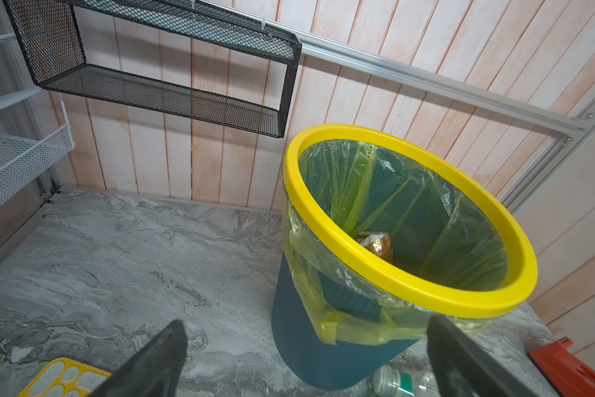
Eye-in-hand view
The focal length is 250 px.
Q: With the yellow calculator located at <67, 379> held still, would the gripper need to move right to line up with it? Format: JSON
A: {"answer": false}
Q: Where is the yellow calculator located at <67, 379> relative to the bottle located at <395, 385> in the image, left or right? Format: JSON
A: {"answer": "left"}
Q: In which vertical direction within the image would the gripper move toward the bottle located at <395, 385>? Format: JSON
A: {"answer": "down"}
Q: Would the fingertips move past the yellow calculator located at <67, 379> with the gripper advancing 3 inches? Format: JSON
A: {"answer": false}
